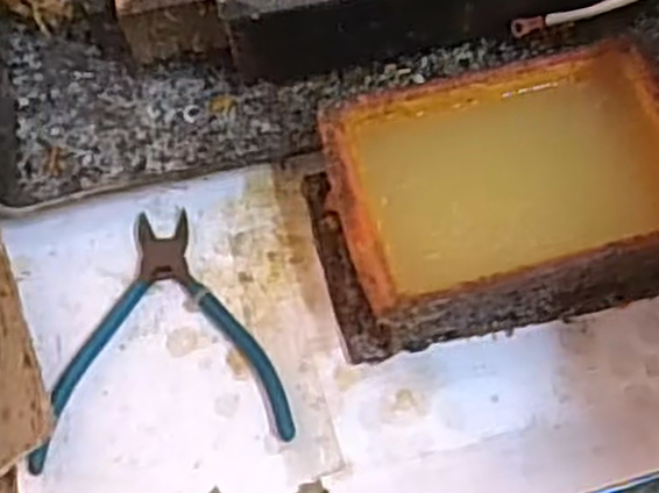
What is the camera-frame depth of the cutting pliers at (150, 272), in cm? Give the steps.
Opposite edges: (50, 399), (288, 399)
True size across the view: about 12.9 cm
Size in pixels = 288 - 50 = 238 px
Focal length: about 910 px
Distance = focal length * true size / size in pixels = 910 * 12.9 / 238 = 49.3 cm
